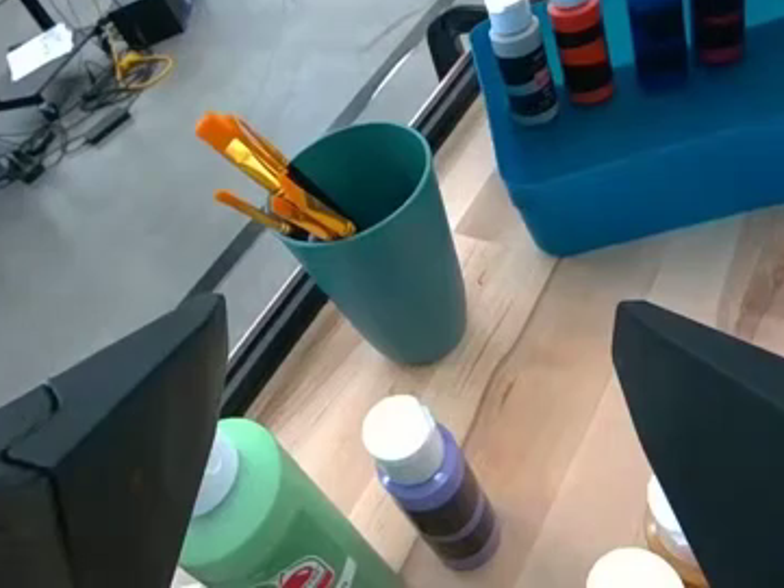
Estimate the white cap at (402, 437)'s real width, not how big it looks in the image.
2.6 centimeters.

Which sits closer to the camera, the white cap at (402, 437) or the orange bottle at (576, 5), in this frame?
The white cap.

